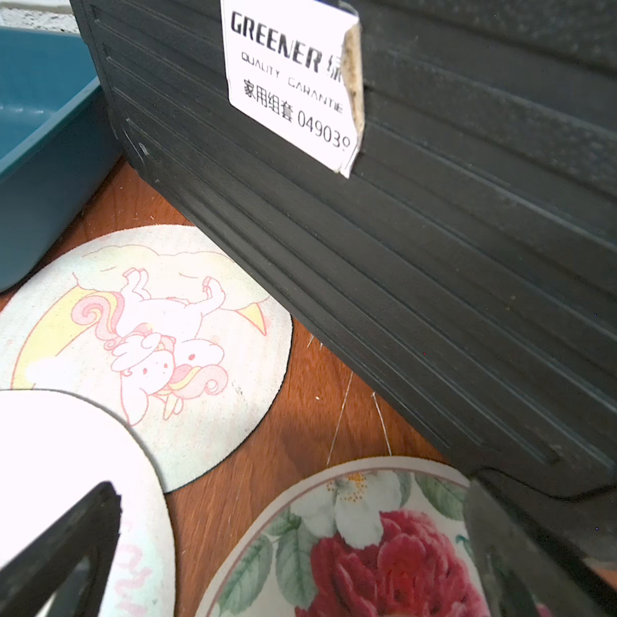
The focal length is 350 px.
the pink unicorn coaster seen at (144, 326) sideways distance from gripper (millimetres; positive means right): -92
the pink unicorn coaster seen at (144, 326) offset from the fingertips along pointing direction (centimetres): 11.6
